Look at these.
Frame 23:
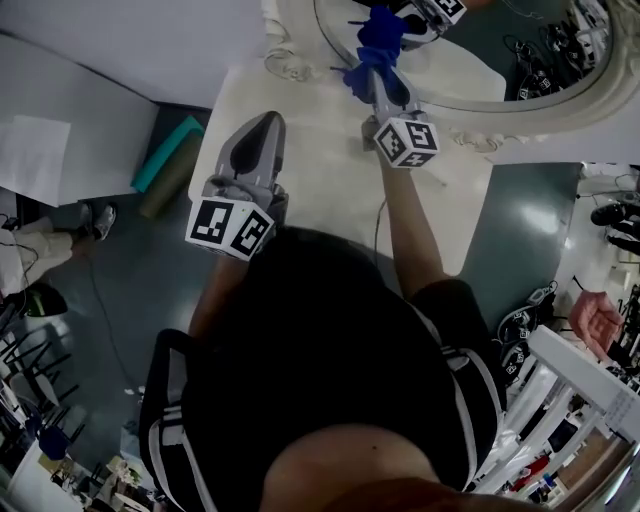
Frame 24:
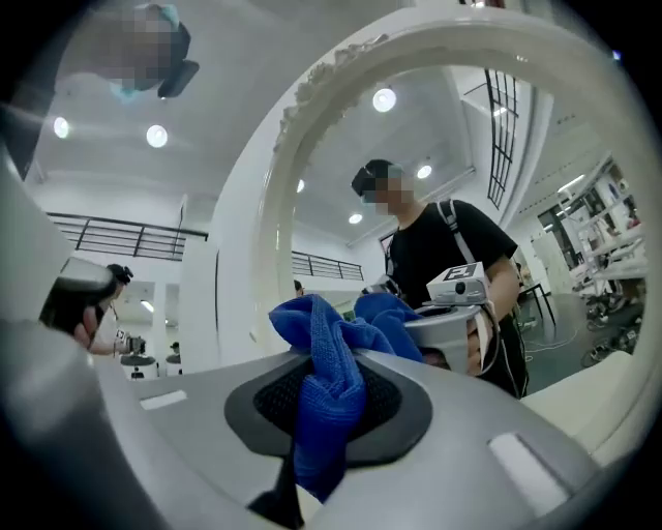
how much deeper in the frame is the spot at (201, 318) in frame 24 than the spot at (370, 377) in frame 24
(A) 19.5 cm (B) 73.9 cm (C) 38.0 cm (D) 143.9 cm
(B)
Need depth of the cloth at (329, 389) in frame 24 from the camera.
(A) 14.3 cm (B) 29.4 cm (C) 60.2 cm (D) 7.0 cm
(D)
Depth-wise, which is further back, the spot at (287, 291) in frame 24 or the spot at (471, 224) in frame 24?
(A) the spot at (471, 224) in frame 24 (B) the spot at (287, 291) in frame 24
(A)
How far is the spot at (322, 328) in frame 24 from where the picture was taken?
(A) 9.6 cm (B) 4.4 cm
(A)
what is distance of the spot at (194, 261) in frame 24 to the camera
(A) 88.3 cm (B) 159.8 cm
(A)
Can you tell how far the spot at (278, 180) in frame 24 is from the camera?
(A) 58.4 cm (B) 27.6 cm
(B)
